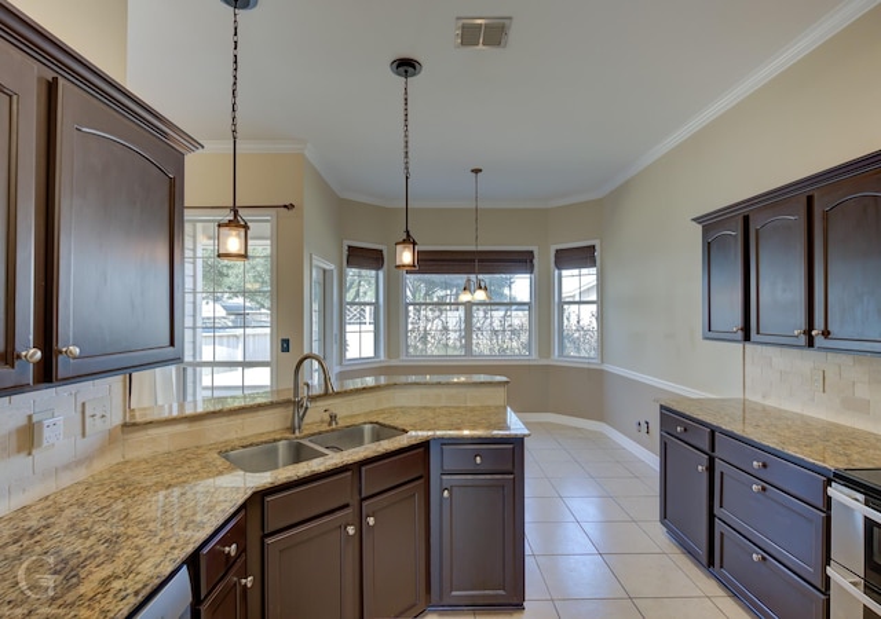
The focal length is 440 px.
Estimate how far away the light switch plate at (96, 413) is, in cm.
168.4
